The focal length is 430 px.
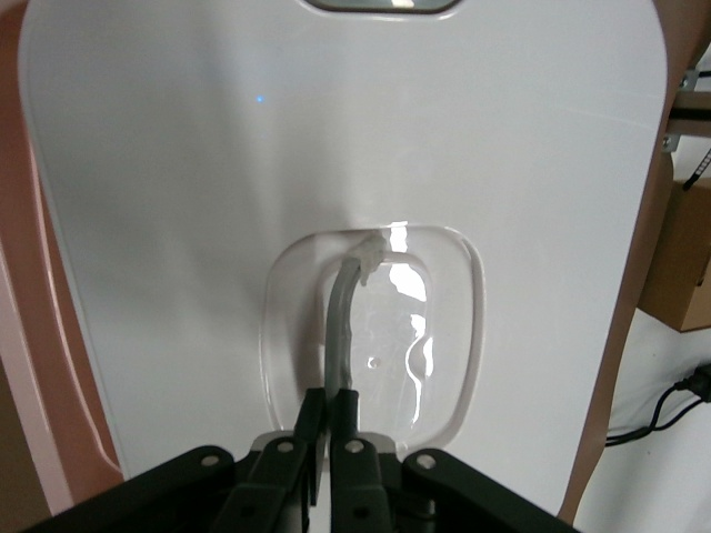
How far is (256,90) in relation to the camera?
16.6 cm

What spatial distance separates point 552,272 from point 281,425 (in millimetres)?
179

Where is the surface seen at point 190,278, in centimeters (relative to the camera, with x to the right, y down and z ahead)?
(-7.2, 0.3, 18.4)

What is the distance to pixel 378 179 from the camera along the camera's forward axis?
19.7cm

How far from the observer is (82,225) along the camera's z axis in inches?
6.57

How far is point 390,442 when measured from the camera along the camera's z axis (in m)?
0.128

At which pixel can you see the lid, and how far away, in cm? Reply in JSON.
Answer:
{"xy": [391, 361], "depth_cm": 23.0}

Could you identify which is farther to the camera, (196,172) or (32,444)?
(32,444)

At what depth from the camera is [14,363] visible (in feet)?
0.673

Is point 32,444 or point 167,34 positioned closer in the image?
point 167,34

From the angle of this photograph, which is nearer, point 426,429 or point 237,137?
point 237,137

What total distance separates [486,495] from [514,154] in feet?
0.564

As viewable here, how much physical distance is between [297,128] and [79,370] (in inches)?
6.69

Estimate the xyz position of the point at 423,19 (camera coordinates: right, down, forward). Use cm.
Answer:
(2.7, -10.5, 17.8)

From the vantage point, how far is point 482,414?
0.279 metres

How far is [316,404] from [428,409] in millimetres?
123

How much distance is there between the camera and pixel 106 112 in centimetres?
15.6

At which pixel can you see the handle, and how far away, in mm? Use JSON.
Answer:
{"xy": [346, 311], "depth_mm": 168}

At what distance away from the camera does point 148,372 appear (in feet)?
0.627
